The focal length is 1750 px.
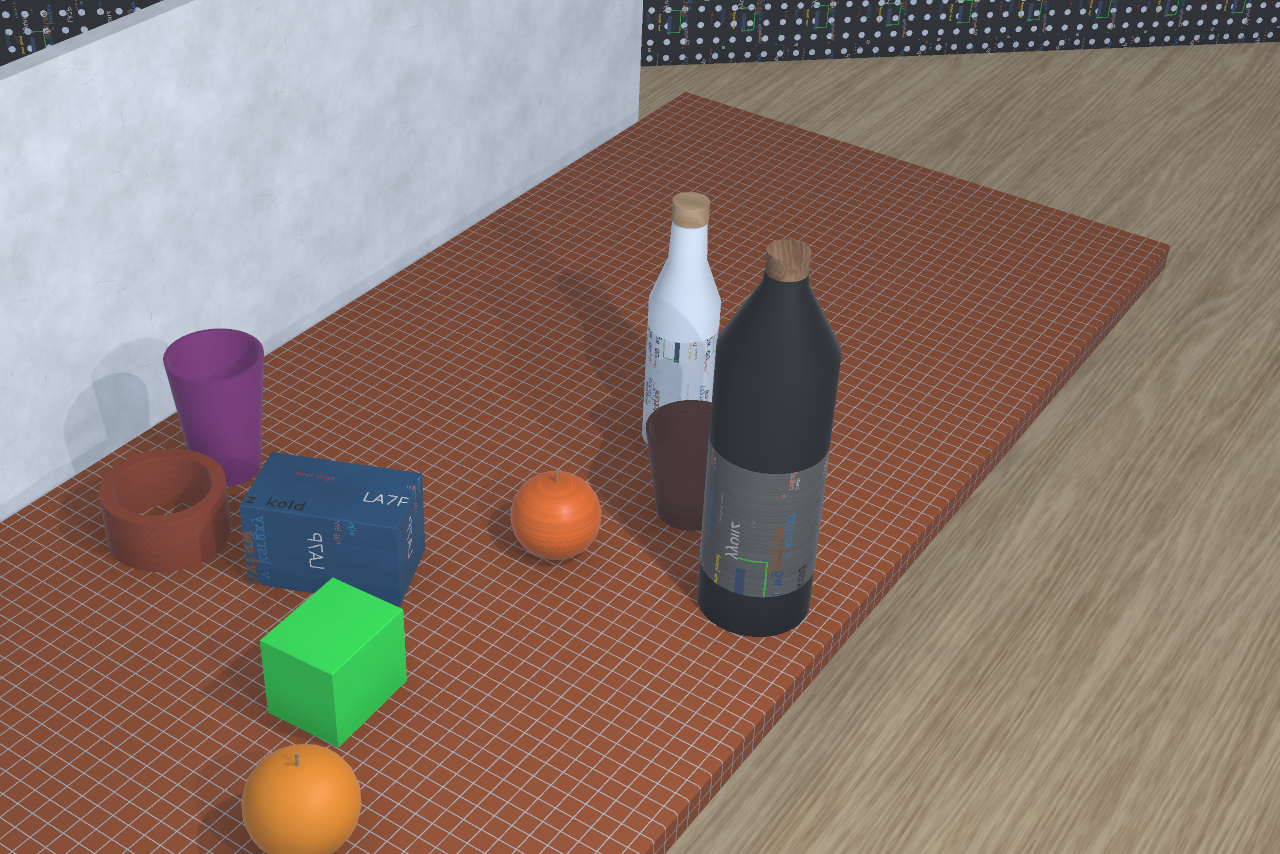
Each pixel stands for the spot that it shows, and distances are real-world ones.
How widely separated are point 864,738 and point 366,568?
3.149ft

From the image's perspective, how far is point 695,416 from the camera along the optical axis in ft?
4.707

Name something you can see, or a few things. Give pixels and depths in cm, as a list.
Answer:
- block (334, 661): 118.4 cm

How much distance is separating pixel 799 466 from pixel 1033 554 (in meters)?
1.254

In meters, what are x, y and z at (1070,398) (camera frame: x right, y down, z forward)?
(0.669, -0.044, 2.718)

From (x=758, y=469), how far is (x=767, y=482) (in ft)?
0.041

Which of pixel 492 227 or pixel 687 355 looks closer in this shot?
pixel 687 355

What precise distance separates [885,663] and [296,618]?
115.2cm

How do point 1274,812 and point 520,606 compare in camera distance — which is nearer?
point 520,606

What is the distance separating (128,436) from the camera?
1.599 meters

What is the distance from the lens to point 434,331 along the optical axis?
5.419 feet

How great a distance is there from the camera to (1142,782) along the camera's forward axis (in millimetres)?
2067

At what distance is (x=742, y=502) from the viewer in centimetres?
125.4

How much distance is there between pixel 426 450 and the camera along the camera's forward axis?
1.499 meters

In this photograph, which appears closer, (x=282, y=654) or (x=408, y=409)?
(x=282, y=654)

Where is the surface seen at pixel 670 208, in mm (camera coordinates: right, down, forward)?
(33, -233, 1866)

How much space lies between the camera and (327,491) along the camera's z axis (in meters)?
1.322

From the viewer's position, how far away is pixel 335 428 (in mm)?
1520
